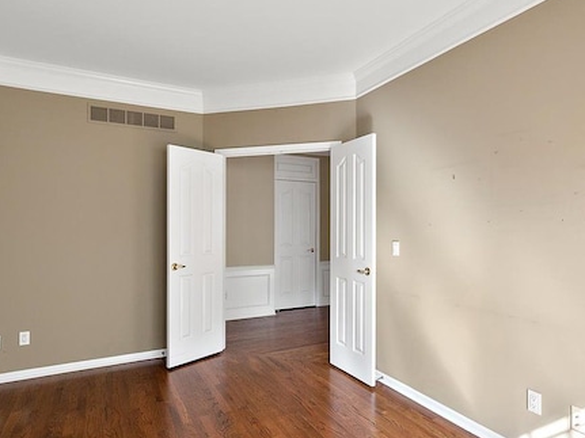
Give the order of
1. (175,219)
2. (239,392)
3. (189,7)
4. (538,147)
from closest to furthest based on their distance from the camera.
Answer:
1. (538,147)
2. (189,7)
3. (239,392)
4. (175,219)

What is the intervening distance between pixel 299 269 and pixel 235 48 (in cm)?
379

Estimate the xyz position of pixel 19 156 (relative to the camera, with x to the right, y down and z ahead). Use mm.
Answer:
(-2362, -537, 3532)

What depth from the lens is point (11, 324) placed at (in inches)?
137

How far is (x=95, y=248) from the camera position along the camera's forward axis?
3827 mm

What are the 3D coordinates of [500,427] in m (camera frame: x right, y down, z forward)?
(1.26, 1.27, 2.36)

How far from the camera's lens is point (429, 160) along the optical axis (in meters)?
2.94

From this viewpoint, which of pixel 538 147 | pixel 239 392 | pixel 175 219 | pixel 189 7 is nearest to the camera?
pixel 538 147

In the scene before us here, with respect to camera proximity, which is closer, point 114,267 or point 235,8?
point 235,8

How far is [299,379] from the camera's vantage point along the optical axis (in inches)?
137

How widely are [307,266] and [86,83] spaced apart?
12.8ft

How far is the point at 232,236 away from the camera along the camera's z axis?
564cm

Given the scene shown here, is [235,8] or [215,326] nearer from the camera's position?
[235,8]

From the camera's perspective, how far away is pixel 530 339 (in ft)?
7.23

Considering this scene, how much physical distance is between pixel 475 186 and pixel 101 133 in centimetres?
334

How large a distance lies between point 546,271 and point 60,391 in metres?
3.64

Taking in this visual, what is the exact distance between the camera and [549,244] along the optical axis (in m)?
2.11

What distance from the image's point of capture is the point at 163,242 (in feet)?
13.6

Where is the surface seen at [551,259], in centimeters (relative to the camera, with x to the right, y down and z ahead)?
(139, 22, 210)

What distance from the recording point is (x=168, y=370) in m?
3.72

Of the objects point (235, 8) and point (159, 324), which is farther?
point (159, 324)

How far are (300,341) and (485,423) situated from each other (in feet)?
8.03

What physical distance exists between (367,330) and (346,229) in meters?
0.91
